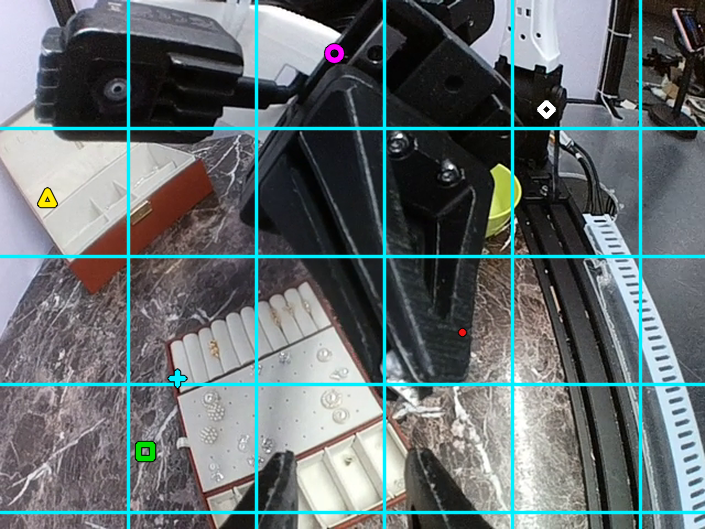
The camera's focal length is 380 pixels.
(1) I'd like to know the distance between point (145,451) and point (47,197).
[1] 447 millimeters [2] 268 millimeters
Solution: [1] 447 millimeters
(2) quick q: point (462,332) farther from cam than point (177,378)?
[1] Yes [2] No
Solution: [2] No
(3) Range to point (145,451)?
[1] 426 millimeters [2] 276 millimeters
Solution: [2] 276 millimeters
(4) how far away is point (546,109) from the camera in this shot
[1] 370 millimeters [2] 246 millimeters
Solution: [1] 370 millimeters
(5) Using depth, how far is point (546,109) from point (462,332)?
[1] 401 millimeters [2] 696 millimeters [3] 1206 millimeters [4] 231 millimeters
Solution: [1] 401 millimeters
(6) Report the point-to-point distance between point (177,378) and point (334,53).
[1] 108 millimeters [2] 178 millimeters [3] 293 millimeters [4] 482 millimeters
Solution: [3] 293 millimeters
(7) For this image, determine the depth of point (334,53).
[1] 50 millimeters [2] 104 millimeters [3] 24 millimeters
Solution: [2] 104 millimeters
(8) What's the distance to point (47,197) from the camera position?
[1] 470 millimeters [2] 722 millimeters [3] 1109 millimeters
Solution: [1] 470 millimeters
